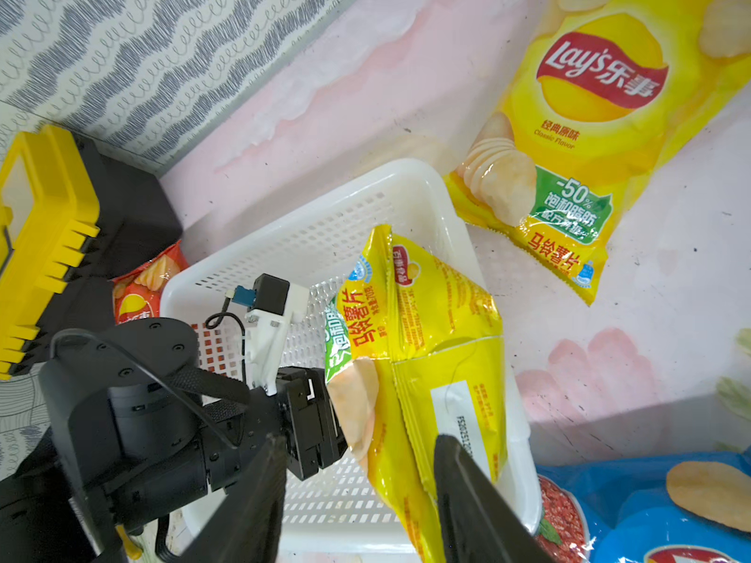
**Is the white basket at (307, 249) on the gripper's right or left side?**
I'd say left.

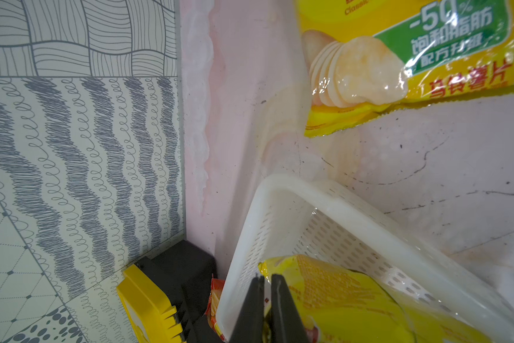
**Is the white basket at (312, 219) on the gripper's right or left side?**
I'd say right.

